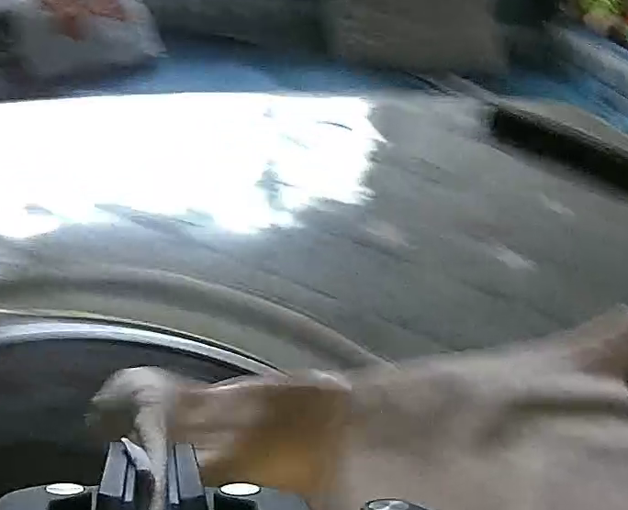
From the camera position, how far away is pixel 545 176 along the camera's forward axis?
482 millimetres

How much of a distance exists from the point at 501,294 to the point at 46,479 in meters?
0.229

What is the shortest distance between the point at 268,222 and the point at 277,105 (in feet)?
0.541

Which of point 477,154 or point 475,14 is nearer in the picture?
point 477,154

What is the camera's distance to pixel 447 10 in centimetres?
191.2

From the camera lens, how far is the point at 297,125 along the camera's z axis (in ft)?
1.474

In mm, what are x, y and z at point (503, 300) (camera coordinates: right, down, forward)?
(93, 21, 325)

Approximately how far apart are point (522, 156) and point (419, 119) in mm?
84

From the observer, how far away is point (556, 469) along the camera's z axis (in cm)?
23.0

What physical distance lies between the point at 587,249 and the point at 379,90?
132.0 cm

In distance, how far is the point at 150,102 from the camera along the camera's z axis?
1.422ft

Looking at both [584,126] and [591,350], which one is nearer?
[591,350]

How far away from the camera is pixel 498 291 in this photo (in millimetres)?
331

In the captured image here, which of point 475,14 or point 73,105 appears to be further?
point 475,14

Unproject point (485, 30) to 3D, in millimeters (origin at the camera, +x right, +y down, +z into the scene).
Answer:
(549, -679, 1981)

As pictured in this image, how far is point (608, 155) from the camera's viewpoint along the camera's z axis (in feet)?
1.714

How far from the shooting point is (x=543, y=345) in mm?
298

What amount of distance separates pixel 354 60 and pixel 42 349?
5.607 ft

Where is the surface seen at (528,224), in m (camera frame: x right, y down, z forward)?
(0.133, -0.020, 0.406)

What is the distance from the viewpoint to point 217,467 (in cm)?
16.8

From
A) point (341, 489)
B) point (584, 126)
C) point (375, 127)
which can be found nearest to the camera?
point (341, 489)

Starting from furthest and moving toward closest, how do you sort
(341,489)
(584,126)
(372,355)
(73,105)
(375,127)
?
(584,126)
(375,127)
(73,105)
(372,355)
(341,489)

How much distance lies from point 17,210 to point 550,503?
259mm
